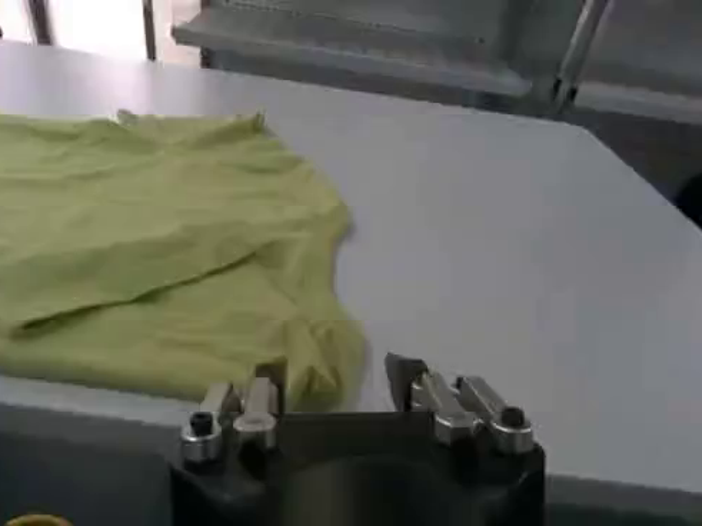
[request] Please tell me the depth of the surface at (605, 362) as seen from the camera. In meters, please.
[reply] 0.306 m from the camera.
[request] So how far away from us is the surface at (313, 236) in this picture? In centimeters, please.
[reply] Somewhere near 36.2 cm.
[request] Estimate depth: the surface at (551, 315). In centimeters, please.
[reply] About 33.8 cm from the camera.
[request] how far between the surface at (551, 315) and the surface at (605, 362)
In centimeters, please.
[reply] That's roughly 4.7 cm.
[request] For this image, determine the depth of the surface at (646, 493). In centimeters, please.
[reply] Estimated at 24.0 cm.
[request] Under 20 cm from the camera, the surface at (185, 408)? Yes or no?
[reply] No.
